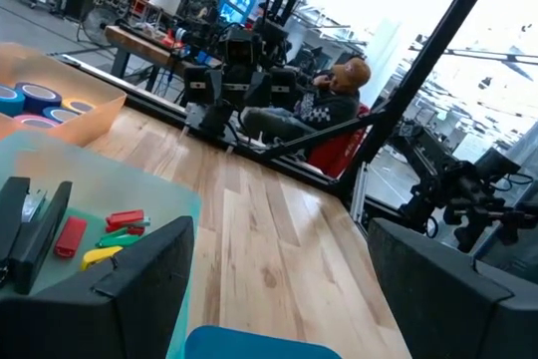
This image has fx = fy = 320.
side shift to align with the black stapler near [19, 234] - Left: 7.7 inches.
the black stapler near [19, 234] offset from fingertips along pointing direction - 4.9 inches.
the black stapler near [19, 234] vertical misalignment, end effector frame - Down: 2.7 inches.
